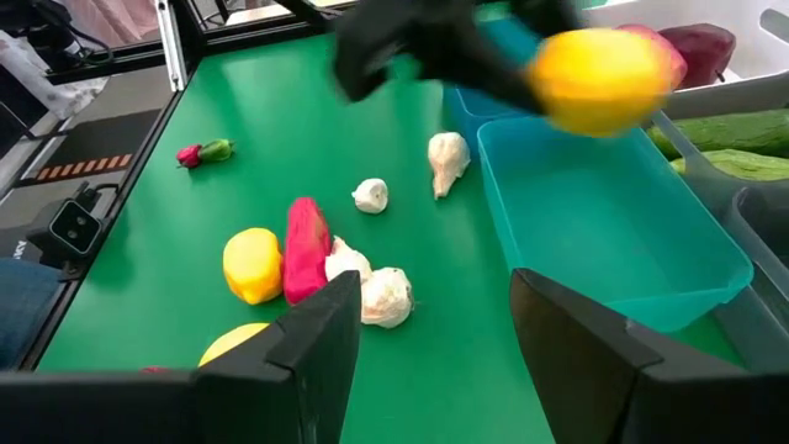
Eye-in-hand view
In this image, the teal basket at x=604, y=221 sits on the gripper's right.
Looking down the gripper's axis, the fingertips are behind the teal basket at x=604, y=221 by 0.22 m.
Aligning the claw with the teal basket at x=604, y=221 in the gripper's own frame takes 0.17 m to the right and 0.06 m down.
